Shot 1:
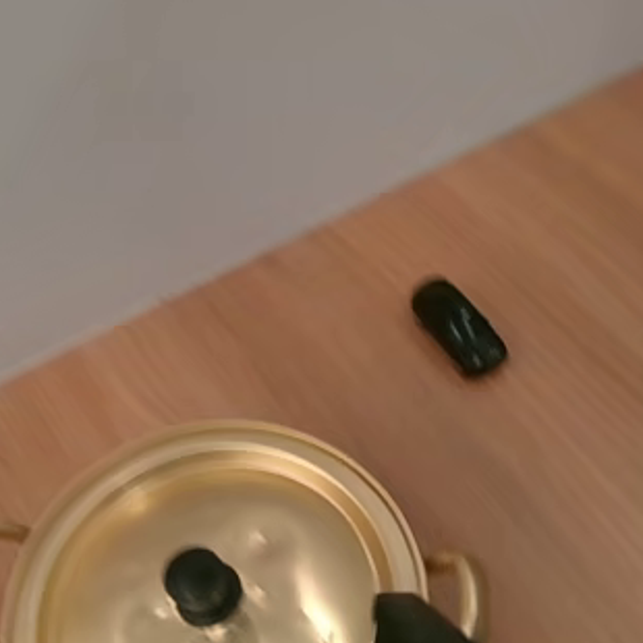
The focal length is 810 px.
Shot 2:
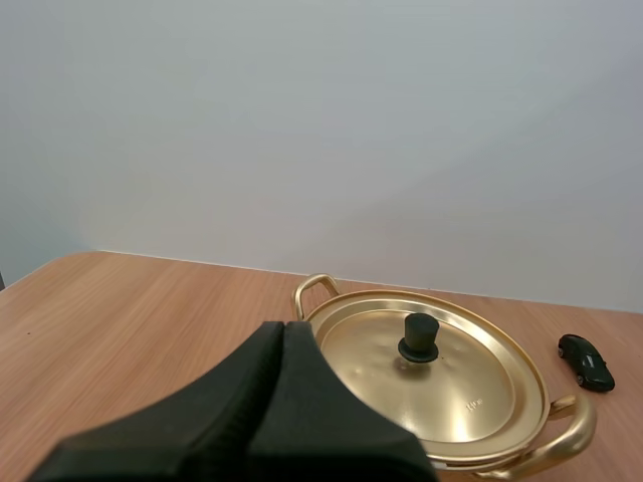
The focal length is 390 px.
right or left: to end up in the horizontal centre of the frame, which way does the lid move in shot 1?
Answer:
right
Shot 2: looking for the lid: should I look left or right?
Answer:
right
